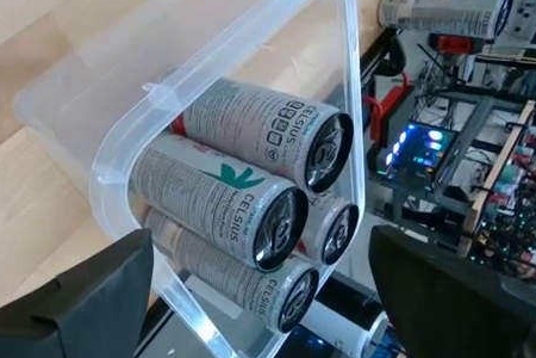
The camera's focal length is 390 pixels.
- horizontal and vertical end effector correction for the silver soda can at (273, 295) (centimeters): right by 2.6; down by 11.6
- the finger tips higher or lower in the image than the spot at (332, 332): higher
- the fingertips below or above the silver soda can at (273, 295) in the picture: above
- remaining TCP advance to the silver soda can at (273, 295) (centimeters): 13.1
